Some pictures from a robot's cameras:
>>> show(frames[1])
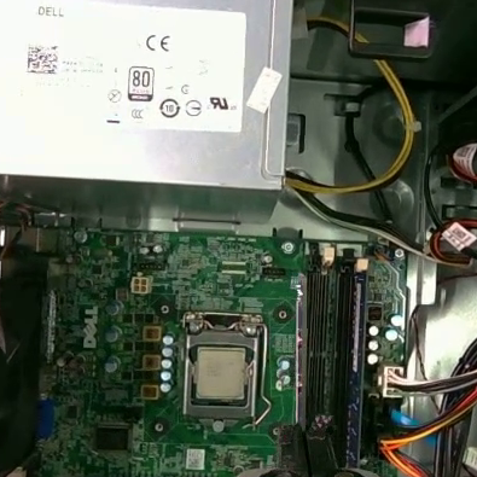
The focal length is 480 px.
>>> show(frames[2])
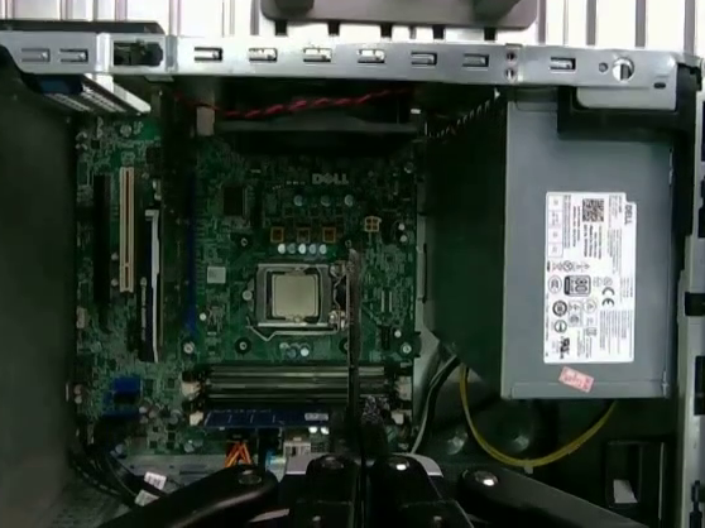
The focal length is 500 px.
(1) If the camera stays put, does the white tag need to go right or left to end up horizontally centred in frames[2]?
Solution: right
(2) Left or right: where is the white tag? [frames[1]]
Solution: right
